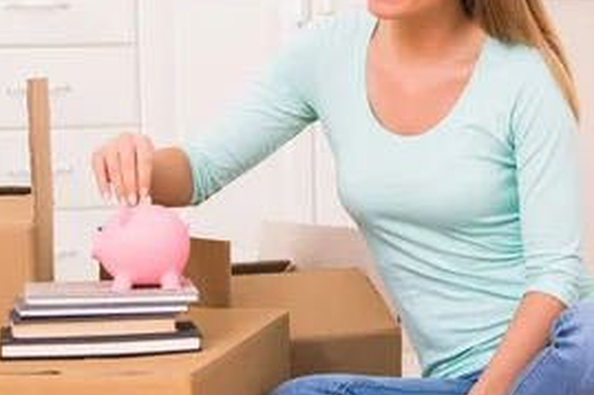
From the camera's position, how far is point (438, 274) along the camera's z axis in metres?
2.32

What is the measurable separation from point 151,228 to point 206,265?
408mm

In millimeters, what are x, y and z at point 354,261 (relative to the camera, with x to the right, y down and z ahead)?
(90, 100, 2846)

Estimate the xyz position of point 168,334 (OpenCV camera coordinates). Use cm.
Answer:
(-14, 15, 203)

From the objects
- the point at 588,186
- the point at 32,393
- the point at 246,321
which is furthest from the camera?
the point at 588,186

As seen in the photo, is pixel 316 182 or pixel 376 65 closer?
pixel 376 65

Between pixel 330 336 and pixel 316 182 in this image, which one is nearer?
pixel 330 336

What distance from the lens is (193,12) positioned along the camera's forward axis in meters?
3.83

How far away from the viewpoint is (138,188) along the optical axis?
7.23 ft

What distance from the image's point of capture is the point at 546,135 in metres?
2.22

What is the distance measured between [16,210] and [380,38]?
528 mm

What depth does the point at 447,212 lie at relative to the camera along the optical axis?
7.44 ft

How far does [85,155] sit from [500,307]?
1.65m

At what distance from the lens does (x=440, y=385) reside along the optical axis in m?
2.31

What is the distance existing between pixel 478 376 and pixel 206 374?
48 cm

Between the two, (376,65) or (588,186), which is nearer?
(376,65)

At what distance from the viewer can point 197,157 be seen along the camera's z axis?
236 centimetres

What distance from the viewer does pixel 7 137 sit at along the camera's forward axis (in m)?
3.77

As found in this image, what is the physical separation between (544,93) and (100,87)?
5.66 feet

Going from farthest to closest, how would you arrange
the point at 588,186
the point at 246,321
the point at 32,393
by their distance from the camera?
the point at 588,186, the point at 246,321, the point at 32,393

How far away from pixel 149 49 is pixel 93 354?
6.16 ft

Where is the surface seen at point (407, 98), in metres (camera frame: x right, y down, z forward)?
(0.14, -0.13, 2.32)

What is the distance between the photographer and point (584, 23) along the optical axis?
363 centimetres
